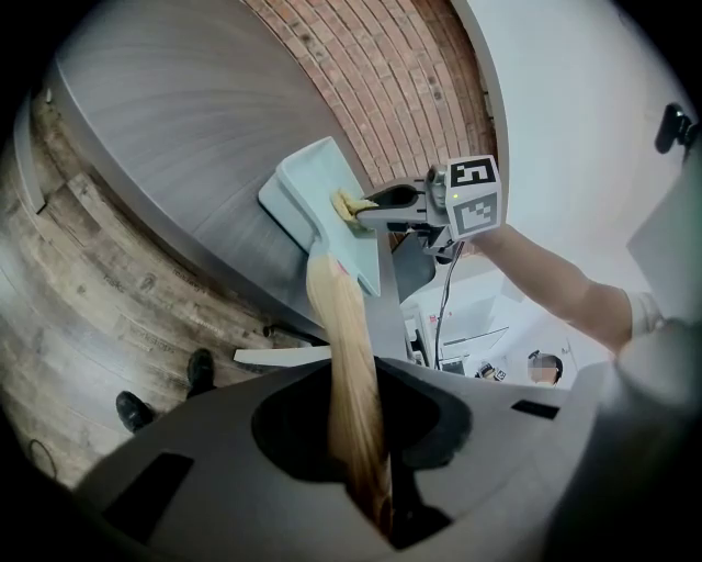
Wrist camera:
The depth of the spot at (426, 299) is 144.9 cm.
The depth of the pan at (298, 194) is 9.2 cm.
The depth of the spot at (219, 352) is 59.1 cm.
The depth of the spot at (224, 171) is 8.0 cm.
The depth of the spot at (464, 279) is 108.7 cm.
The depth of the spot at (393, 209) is 21.4 cm.
